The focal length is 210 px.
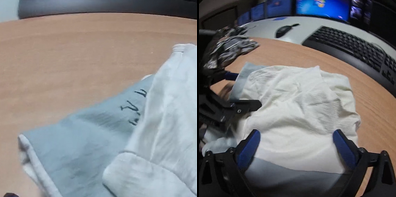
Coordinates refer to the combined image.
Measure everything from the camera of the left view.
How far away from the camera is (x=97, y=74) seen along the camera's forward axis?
18.6cm

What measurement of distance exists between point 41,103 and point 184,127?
0.105 metres

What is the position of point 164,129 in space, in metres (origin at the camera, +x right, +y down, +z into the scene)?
(0.038, 0.017, 0.116)

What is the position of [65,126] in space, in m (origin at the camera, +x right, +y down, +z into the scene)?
(-0.019, 0.016, 0.126)

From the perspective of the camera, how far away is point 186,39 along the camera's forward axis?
0.243 metres

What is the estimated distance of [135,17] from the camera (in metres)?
0.267

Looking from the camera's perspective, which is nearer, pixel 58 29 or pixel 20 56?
pixel 20 56

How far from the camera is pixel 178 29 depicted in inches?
10.12

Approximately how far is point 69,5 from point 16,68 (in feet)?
0.427

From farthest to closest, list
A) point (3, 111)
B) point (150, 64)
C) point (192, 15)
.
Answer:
point (192, 15)
point (150, 64)
point (3, 111)

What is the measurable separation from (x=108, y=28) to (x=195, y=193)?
0.660 ft

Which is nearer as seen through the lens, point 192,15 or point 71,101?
point 71,101

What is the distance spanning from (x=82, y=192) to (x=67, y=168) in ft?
0.049

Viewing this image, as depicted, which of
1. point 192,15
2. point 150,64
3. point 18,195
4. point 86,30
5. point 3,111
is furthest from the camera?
point 192,15

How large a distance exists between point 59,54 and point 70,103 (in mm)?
67

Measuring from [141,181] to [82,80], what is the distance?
10.4 cm

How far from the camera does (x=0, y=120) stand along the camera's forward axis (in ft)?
0.487

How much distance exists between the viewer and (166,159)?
0.361 feet

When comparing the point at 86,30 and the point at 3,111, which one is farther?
the point at 86,30

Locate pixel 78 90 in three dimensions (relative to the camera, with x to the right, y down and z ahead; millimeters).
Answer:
(-16, -6, 171)

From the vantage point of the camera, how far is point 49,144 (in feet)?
0.376

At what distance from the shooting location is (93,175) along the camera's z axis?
10.6 cm

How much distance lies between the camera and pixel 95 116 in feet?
0.435
